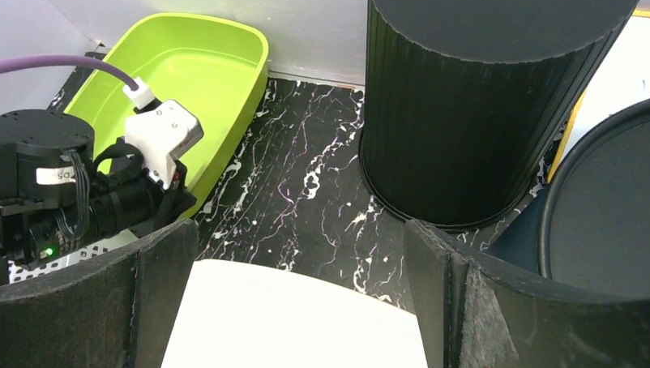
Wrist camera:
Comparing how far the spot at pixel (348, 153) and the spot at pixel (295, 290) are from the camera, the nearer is the spot at pixel (295, 290).
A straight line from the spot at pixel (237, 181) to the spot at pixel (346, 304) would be 0.331 meters long.
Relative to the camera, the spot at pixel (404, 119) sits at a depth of 0.313 meters.
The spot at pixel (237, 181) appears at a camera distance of 0.532 meters.
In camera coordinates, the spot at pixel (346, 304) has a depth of 0.249 meters.
